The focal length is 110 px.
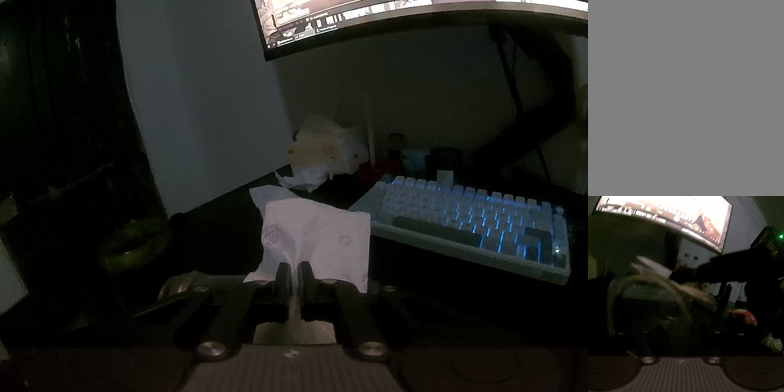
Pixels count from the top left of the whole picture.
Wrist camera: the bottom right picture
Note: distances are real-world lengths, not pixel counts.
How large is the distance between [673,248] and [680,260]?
10.4cm

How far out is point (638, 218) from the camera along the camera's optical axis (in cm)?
27.9

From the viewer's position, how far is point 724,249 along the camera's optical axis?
2.877ft

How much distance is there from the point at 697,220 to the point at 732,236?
0.669 meters

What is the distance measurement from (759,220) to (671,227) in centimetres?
161.9

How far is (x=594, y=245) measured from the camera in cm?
38.8

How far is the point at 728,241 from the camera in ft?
2.889

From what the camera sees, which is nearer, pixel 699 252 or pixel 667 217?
pixel 667 217

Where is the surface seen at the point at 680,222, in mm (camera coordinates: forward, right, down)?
(363, -18, -272)

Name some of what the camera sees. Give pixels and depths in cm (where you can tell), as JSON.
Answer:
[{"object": "white tissue", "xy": [653, 268]}, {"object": "lit curved monitor", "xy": [667, 212], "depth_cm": 32.2}, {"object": "clear glass container", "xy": [646, 304]}]

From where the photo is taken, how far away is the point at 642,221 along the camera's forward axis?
292 mm

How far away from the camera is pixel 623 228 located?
1.468ft

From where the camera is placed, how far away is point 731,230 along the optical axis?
2.837ft

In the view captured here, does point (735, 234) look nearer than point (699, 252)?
No

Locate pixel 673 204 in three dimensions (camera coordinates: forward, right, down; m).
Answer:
(0.319, -0.042, -0.335)

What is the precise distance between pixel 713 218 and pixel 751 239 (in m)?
0.976

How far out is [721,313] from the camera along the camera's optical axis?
1.316 feet

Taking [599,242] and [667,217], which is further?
[599,242]
